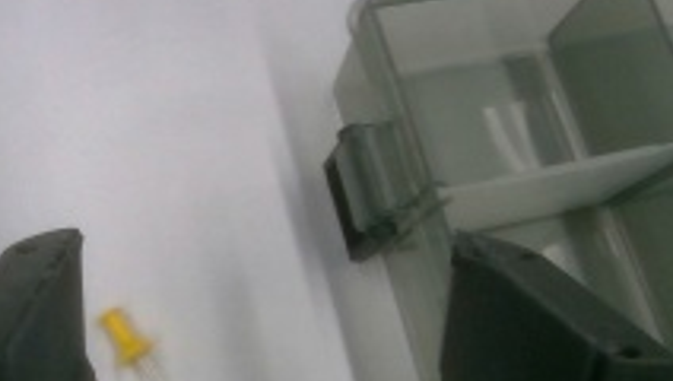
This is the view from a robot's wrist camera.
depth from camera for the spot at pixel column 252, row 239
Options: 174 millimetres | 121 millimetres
174 millimetres
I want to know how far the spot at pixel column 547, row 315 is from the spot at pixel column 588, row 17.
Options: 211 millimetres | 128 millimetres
128 millimetres
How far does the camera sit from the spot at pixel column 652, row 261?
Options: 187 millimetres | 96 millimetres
187 millimetres
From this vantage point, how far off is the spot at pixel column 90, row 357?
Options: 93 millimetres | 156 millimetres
156 millimetres
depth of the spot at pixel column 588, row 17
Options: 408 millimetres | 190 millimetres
190 millimetres
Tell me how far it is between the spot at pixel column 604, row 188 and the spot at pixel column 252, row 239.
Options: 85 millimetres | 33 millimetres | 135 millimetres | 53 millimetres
85 millimetres
